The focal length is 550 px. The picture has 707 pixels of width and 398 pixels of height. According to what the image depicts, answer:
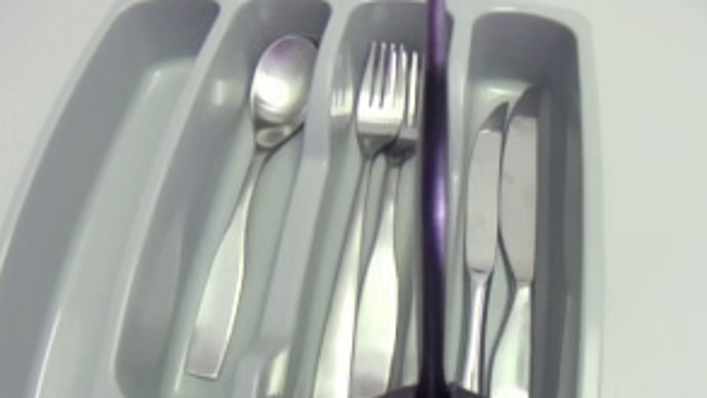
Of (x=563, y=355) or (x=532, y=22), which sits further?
(x=532, y=22)

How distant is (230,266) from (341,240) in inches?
2.29

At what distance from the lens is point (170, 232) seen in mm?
253

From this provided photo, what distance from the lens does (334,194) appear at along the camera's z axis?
10.93 inches

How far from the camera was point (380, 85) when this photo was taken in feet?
0.979

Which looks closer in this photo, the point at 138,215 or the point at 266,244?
the point at 138,215

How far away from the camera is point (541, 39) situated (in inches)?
10.97

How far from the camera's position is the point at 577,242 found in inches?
8.44

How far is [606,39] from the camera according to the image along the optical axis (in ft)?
1.106

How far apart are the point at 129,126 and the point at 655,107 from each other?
332 millimetres

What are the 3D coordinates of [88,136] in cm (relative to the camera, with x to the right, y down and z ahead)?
(-15.7, -3.9, 29.5)

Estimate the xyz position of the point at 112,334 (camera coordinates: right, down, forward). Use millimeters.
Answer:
(-103, 54, 211)

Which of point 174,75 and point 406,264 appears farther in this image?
point 174,75

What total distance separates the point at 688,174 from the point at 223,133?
27.0 cm

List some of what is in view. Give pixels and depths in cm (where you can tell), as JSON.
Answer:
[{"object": "fork", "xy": [377, 124], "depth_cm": 29.4}, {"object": "tray", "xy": [51, 329], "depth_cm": 26.3}, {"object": "knife", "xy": [437, 92]}, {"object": "spoon", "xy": [256, 102], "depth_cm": 30.8}]

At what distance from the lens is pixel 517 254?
25.5cm

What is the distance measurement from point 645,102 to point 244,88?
246 millimetres

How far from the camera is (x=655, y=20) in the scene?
34.6cm
